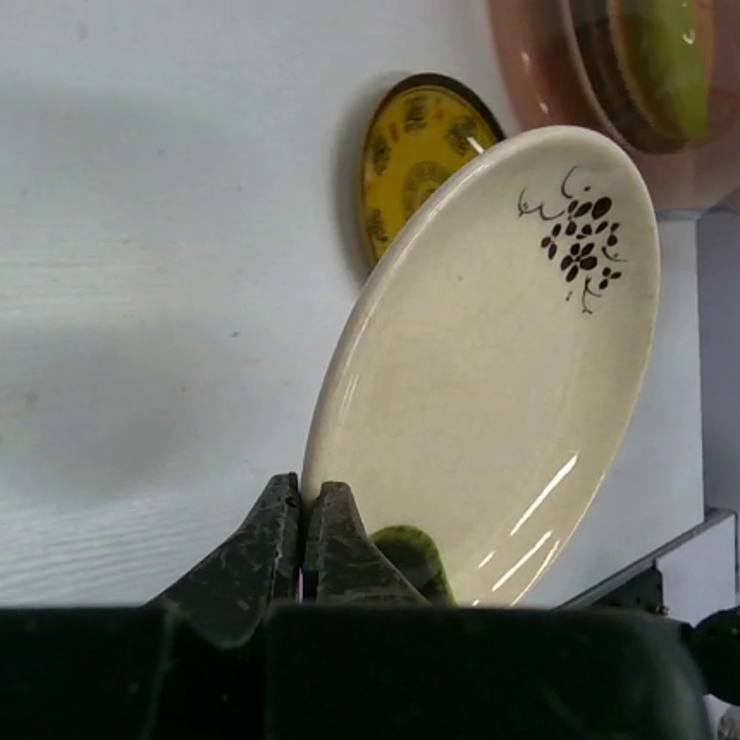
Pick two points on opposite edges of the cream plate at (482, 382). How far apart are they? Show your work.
Actual size ≈ 10.9 cm
Edges: (417, 527), (598, 135)
Size in pixels = √((598 − 417)² + (527 − 135)²) = 432 px
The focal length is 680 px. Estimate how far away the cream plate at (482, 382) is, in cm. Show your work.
Depth = focal length × actual size / size in pixels = 680 × 10.9 / 432 = 17.2 cm
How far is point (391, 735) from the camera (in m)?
0.031
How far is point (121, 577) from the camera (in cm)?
28.7
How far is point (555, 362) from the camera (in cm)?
20.8
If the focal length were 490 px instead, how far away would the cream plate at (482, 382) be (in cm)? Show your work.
Depth = focal length × actual size / size in pixels = 490 × 10.9 / 432 = 12.4 cm
